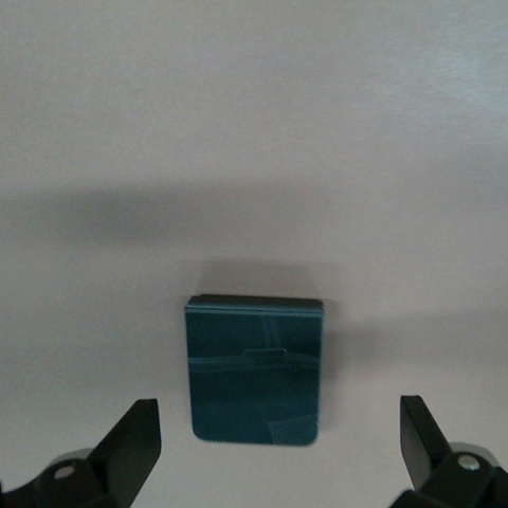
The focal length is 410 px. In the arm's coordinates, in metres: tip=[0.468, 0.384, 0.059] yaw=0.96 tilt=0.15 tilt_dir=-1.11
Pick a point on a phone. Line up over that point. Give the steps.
Phone: pixel (255, 372)
Spot straight below the gripper: (291, 349)
Offset right in the image ≈ -0.019 m
Offset up in the image ≈ -0.012 m
Image right, in the arm's axes = (cos(yaw), sin(yaw)) = (cos(0.96), sin(0.96)) = (0.574, 0.819)
Image up, in the arm's axes = (-sin(yaw), cos(yaw)) = (-0.819, 0.574)
Move = offset right · image right + offset up · image up = -0.019 · (0.574, 0.819) + (-0.012) · (-0.819, 0.574) = (-0.001, -0.022) m
New position = tip + move = (0.468, 0.384) + (-0.001, -0.022) = (0.467, 0.362) m
Length of the move = √((-0.001)² + (-0.022)²) = 0.022 m
Already lined up (within 0.02 m)? 0.022 ≥ 0.02, so no
